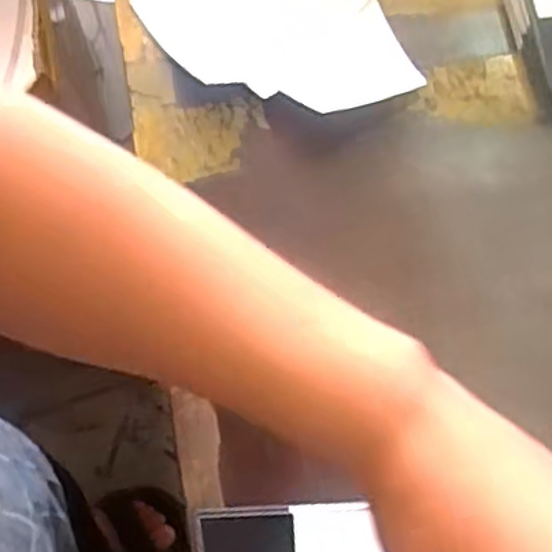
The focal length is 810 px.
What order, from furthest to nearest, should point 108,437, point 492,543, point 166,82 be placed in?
1. point 108,437
2. point 166,82
3. point 492,543

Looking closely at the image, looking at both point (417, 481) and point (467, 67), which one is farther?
point (467, 67)

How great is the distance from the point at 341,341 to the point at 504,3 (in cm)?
33.6

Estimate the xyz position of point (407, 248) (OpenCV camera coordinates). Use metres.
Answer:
(0.077, -0.016, 0.476)

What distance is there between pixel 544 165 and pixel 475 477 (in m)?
0.268

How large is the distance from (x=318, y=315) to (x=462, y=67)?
0.938ft

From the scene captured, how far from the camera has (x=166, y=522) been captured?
119.3 centimetres

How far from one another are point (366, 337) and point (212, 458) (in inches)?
6.95

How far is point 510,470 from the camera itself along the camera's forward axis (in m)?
0.280

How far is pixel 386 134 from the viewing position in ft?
1.622

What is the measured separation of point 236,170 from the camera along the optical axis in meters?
0.484

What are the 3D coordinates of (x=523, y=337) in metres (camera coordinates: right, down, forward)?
(0.140, 0.034, 0.467)

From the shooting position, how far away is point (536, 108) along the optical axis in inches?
19.65

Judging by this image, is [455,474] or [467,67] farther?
[467,67]

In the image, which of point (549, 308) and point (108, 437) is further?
point (108, 437)

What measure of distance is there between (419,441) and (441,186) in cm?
24.2

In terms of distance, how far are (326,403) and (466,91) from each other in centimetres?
29.8

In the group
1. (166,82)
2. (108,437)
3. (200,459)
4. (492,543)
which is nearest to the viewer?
(492,543)

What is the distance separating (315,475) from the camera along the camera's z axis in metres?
0.431

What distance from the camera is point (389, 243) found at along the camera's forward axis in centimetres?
47.6

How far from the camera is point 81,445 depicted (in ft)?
4.264

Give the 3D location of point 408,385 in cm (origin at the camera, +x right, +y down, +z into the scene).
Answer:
(4.5, 3.7, 28.3)

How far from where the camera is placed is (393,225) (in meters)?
0.478
